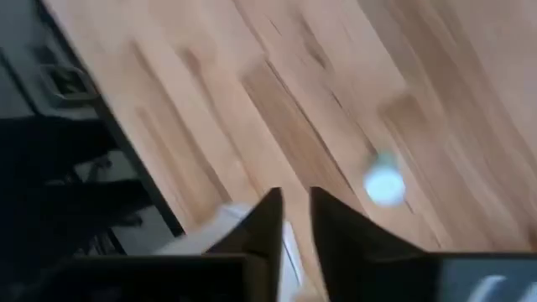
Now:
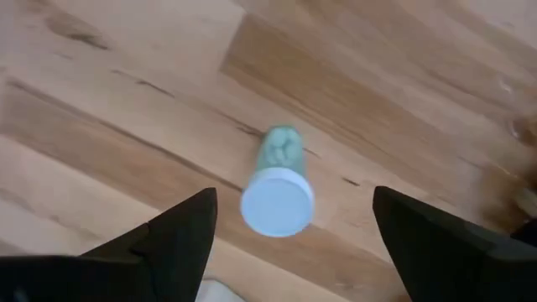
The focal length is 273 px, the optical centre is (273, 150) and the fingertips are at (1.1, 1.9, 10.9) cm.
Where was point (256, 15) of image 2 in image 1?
[414, 96]
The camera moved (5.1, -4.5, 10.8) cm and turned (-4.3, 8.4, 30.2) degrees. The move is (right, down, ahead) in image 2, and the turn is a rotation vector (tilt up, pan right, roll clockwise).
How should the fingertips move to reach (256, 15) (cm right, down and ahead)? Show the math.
Match in image 1: (414, 96)
Lens distortion: small
Without the rotation = (414, 96) rotated by (4.3, -8.4, -30.2) degrees = (322, 26)
Shift in x = 322 - 256 = 66 px
Pixels from centre = 322 - 273 = 49 px
Depth = (focal length * move right - pixels from centre * move ahead) / shift = (273 * 5.1 - 49 * 10.8) / 66 = (1392.3 - 529.2) / 66 = 863.1 / 66 = 13.1 cm
Right of the camera = (x - centre x) * depth / focal length = (256 - 273) * 13.1 / 273 = -0.8 cm
Down from the camera = (y - centre y) * depth / focal length = (15 - 150) * 13.1 / 273 = -6.5 cm
From the fingertips = (right, down, depth) - fingertips = (-0.8, -6.5, 13.1) - (1.1, 1.9, 10.9) = (-1.9, -8.4, 2.2) cm
Between the fingers? no
